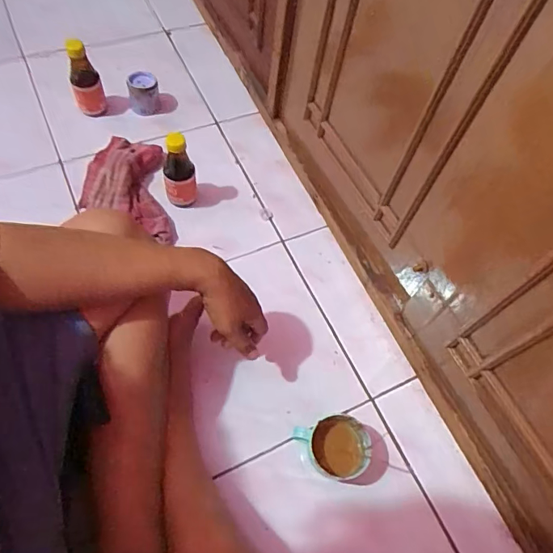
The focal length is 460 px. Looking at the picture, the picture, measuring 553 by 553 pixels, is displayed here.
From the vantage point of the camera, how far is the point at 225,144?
952 mm

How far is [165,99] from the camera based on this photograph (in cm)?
101.2

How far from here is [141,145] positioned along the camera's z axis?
896mm

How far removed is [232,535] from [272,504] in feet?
0.349

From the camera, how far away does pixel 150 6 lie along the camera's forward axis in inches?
48.92

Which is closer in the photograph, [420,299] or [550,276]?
[550,276]

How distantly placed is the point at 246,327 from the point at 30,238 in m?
0.255

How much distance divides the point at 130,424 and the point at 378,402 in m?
0.359

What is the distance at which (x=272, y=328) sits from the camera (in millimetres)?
730

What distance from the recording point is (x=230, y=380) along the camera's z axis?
683 millimetres

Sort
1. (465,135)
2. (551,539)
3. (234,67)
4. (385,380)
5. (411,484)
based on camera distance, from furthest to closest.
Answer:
(234,67) → (385,380) → (411,484) → (551,539) → (465,135)

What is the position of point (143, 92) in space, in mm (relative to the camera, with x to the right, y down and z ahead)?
(-277, -384, 952)

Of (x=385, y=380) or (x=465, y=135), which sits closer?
(x=465, y=135)

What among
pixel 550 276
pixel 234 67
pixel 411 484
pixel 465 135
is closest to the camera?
pixel 550 276

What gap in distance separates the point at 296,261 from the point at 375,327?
6.89 inches

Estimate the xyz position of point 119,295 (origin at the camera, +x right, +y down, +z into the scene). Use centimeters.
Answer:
(-17.4, 2.1, 50.6)

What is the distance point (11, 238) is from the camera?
1.471ft

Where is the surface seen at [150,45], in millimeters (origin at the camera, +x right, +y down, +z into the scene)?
(-350, -643, 1272)

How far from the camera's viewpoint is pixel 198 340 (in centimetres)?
70.2

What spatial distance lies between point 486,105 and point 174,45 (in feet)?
3.421

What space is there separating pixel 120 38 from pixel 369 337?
3.721ft

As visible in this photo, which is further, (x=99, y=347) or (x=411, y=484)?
(x=411, y=484)

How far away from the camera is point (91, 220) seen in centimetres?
55.1
